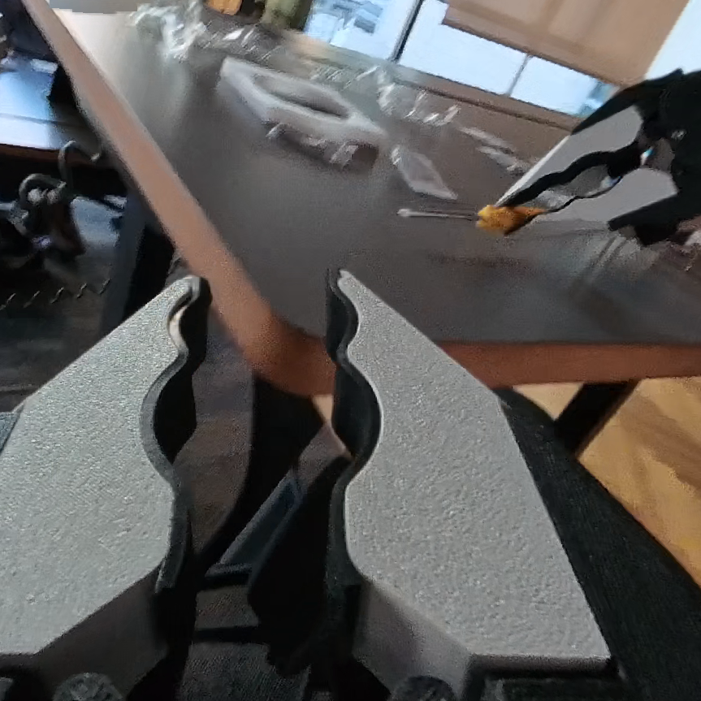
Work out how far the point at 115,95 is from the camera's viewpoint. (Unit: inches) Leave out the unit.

16.8

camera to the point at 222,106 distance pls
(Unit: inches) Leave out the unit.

19.5

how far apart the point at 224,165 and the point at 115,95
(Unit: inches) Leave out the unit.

4.3

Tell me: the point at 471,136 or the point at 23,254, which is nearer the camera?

point at 471,136

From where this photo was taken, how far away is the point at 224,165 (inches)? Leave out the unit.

15.5

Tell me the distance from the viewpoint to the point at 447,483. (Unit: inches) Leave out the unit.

3.3

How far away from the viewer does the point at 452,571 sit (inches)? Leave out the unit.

2.9

